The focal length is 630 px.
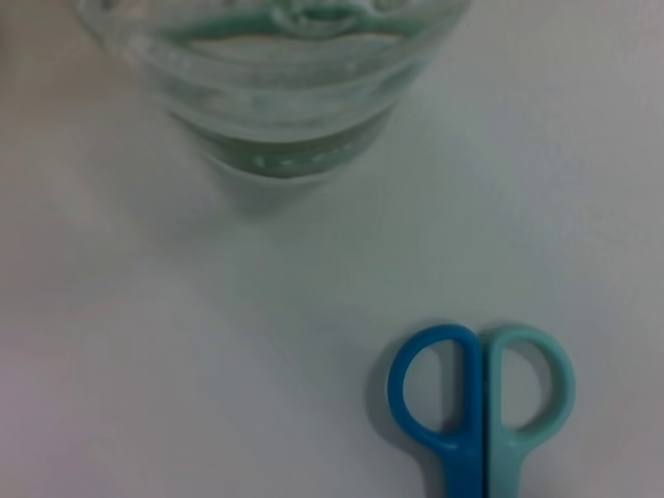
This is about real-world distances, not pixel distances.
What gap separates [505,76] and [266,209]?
80 mm

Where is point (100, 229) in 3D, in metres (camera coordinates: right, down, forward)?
(-0.064, -0.006, 0.182)

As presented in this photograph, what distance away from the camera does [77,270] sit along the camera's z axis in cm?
18.2

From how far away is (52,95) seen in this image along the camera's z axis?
0.18 meters

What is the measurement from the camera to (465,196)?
0.18m

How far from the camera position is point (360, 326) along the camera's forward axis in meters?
0.18

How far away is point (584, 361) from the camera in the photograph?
187 millimetres

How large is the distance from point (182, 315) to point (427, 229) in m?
0.08

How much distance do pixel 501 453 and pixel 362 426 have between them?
40mm

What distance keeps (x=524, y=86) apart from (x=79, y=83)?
12.8cm

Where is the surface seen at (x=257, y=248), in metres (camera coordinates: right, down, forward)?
(-0.020, -0.001, 0.184)

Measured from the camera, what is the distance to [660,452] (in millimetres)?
188

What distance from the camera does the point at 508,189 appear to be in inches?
7.32

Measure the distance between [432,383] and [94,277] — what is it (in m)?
0.10

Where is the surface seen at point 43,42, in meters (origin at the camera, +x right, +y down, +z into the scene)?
(-0.080, -0.060, 0.181)

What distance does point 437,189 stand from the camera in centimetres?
18.5

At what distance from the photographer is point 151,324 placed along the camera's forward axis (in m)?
0.18

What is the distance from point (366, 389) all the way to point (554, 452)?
0.06 meters
